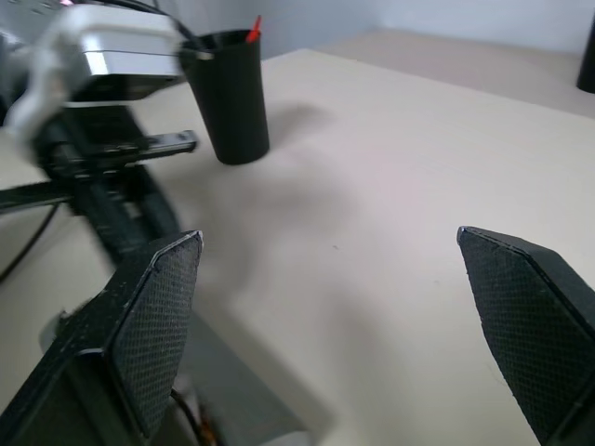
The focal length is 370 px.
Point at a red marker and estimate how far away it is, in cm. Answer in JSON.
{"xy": [255, 32], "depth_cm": 34.7}
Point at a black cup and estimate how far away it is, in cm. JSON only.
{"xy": [238, 130], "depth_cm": 36.4}
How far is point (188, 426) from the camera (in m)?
0.174
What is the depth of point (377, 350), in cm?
19.7
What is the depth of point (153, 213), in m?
0.195
